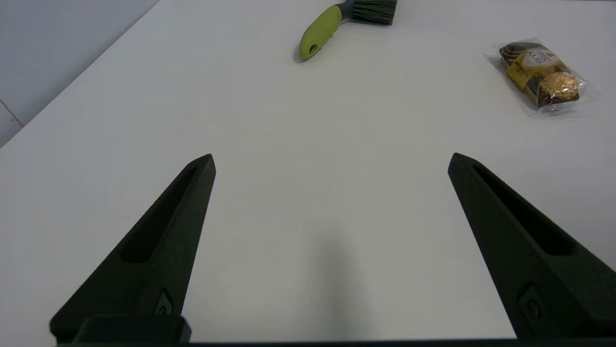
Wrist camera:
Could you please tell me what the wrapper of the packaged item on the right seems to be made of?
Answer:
Clear plastic
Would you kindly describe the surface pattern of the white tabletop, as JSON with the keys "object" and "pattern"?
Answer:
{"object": "tabletop", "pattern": "plain"}
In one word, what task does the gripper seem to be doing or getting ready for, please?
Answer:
Grasping
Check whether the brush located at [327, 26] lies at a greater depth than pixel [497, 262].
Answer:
Yep
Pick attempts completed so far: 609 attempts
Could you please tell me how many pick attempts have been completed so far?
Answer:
609 attempts
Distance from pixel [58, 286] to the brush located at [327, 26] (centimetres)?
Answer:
38.0cm
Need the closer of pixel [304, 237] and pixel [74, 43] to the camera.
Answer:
Pixel [304, 237]
